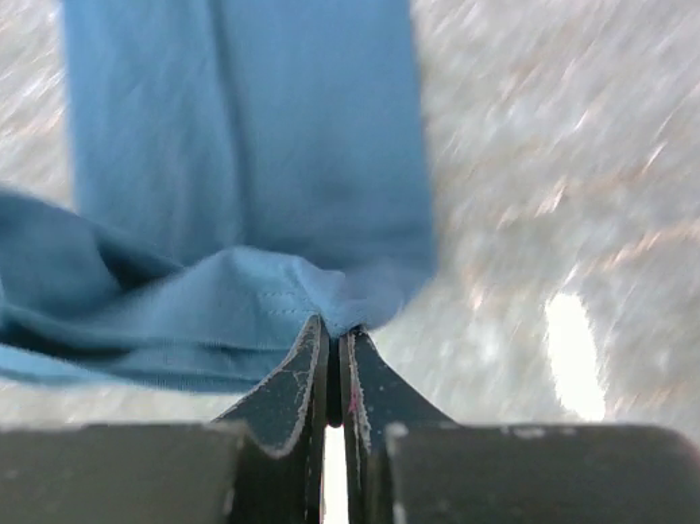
Query: Ranking the spot at pixel (x=432, y=412) and the spot at pixel (x=495, y=50) by distance from the camera, which comes out farther?
Result: I think the spot at pixel (x=495, y=50).
Query: How far do you reckon the spot at pixel (x=178, y=412) is from the spot at pixel (x=181, y=34)? Measure in millimetres.
Result: That's roughly 233 millimeters.
Query: How far is the spot at pixel (x=495, y=50) away from the spot at pixel (x=509, y=181)? Measure in millimetres.
Result: It's about 71 millimeters.
Query: How far back from the lens is the spot at pixel (x=509, y=181)? Measure in millimetres.
Result: 275 millimeters, roughly.
Query: Could you estimate how far the spot at pixel (x=178, y=412) is from the camera? Measure in millimetres.
Result: The camera is 315 millimeters from the spot at pixel (x=178, y=412).
Query: Estimate the camera's range to the spot at pixel (x=391, y=59). Measure in millimetres.
Result: 287 millimeters from the camera.
